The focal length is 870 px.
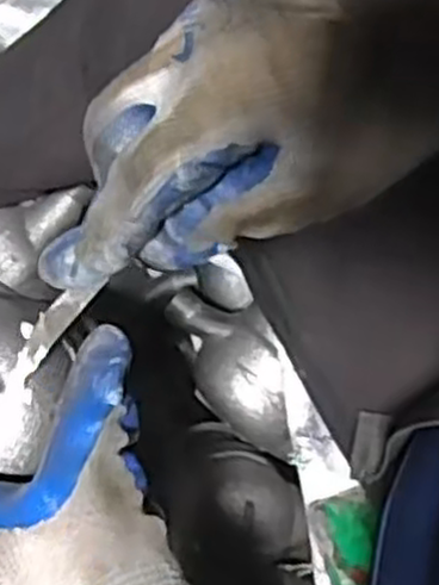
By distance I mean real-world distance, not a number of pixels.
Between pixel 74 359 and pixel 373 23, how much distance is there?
0.152m

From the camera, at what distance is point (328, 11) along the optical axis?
248 mm

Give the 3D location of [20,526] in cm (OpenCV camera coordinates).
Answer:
(-5.9, 6.9, 26.3)

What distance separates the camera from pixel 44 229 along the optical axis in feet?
2.080

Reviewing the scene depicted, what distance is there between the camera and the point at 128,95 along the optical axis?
26.3cm

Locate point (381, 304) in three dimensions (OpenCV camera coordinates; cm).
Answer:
(7.3, 0.4, 41.7)

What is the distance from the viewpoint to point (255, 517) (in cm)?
51.0

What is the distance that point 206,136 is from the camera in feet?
0.790

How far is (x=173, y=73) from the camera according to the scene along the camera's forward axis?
24.6 centimetres

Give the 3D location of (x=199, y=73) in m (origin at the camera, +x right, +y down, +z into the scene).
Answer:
(-0.005, -0.060, 0.235)

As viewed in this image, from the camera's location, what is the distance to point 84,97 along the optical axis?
0.471 m

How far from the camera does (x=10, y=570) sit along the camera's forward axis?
25.5 centimetres

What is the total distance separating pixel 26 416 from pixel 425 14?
0.177 m

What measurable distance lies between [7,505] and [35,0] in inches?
15.70

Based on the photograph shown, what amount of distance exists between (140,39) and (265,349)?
0.197 meters

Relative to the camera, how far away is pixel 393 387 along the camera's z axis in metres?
0.431
